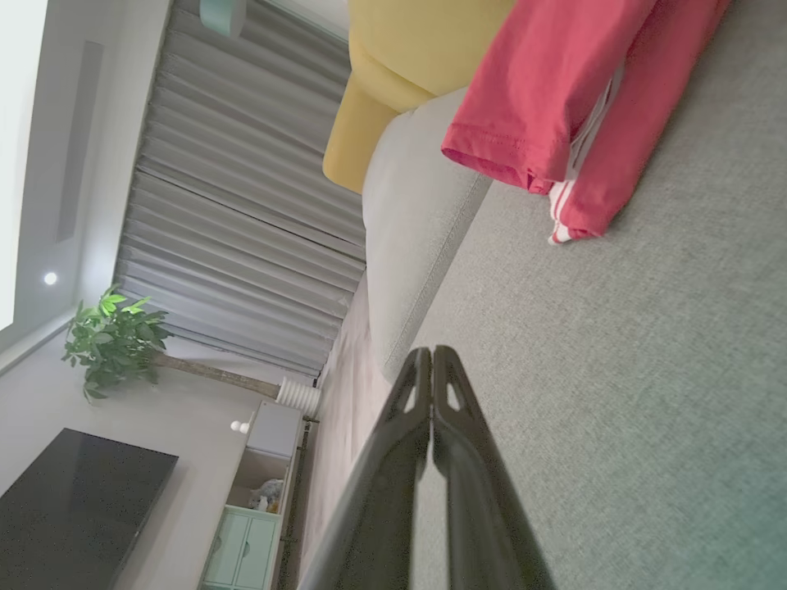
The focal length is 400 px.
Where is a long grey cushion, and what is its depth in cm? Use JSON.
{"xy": [706, 353], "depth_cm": 13.4}
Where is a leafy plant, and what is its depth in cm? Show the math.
Location: (116, 334)
Opposite edges: (102, 296), (127, 379)
Span in the image = √((127 - 102)² + (379 - 296)²) = 87 px
Real span ≈ 64.9 cm
Depth = focal length × real span / span in the image = 400 × 64.9 / 87 = 298.4 cm
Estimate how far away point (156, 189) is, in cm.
330.4
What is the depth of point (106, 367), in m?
2.922
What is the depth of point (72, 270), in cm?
335.2
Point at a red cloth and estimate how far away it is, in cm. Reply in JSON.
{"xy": [567, 39], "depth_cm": 20.8}
